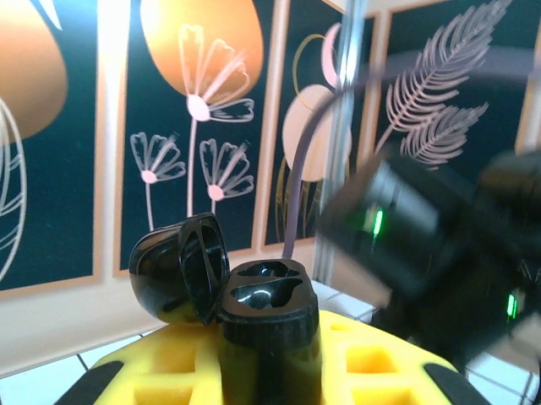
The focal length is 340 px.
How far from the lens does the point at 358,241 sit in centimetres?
17.3

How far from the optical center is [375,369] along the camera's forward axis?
72mm

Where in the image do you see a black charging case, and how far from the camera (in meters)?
[266, 295], 0.079 meters

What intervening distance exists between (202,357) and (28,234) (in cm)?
52.5

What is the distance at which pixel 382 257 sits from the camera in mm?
174

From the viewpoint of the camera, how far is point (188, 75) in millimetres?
607

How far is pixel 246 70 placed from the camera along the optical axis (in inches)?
27.37

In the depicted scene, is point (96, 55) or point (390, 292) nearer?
point (390, 292)

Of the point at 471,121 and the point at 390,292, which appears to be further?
the point at 471,121

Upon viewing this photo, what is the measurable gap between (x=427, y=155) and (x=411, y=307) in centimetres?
67.8

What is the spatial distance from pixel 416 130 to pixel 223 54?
0.480 meters

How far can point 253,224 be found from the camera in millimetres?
786

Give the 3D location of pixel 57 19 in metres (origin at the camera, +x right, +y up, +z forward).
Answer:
(-0.291, 0.254, 0.454)

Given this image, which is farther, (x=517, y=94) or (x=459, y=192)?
(x=517, y=94)

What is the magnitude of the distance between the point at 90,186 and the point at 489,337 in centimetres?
53.7

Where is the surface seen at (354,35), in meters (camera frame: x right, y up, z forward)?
(0.228, 0.450, 0.882)

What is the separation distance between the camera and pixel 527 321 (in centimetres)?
17.3

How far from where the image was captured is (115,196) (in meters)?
0.551
